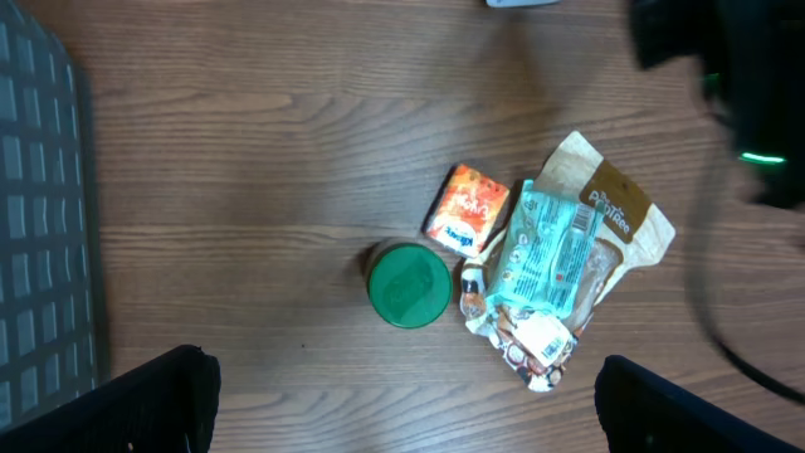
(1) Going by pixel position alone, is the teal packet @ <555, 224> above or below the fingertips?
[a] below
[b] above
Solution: b
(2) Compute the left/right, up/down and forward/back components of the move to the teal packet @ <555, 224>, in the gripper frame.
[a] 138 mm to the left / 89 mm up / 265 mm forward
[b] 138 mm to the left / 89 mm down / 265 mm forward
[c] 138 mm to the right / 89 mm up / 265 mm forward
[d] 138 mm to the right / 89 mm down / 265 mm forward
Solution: d
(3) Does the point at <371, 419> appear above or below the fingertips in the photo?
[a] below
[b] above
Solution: a
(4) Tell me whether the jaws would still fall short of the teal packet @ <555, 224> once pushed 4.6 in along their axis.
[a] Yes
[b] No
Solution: a
